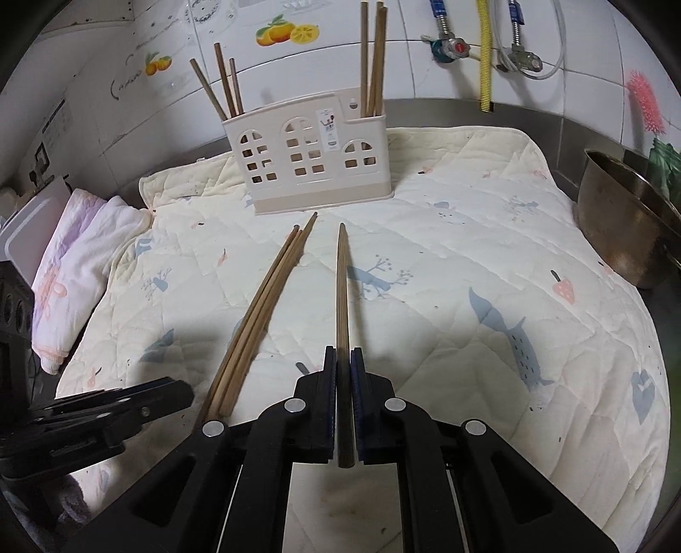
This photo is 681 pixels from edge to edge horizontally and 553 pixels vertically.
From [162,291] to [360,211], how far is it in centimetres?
26.3

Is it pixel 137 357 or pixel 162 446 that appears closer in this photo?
pixel 162 446

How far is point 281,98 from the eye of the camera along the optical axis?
1.116 ft

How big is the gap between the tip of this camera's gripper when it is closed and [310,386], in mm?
41

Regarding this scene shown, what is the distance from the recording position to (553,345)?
0.451 ft

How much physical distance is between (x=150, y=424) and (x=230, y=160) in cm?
39.3

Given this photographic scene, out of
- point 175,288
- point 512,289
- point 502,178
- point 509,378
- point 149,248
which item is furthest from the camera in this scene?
point 149,248

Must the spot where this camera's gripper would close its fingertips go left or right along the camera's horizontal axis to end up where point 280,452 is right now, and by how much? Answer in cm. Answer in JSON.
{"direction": "left", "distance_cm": 1.7}

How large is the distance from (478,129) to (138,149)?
657 mm

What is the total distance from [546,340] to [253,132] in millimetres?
353

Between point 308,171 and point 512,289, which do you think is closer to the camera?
point 512,289

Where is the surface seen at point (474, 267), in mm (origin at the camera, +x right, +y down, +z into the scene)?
(117, -19, 205)

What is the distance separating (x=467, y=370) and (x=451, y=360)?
0.013 metres

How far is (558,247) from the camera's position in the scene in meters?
0.201

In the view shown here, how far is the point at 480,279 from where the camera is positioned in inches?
7.65

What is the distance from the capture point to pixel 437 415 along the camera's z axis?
0.130 metres

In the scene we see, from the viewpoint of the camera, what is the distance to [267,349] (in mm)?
187

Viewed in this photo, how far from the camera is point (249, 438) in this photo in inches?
2.42

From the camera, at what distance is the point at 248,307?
8.78 inches

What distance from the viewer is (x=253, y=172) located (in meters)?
0.301

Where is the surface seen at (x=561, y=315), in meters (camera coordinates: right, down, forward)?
(0.174, 0.021, 0.151)

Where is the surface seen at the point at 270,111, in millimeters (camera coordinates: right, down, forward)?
(-78, -199, 236)

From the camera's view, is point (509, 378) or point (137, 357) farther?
point (137, 357)

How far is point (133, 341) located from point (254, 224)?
215mm

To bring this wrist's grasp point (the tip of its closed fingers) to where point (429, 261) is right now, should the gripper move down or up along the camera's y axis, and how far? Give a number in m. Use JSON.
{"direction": "up", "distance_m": 0.061}

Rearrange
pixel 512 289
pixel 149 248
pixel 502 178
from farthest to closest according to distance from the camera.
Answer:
1. pixel 149 248
2. pixel 502 178
3. pixel 512 289

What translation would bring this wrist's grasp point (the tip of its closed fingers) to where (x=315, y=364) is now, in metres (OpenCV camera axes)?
(-0.018, 0.014, 0.043)
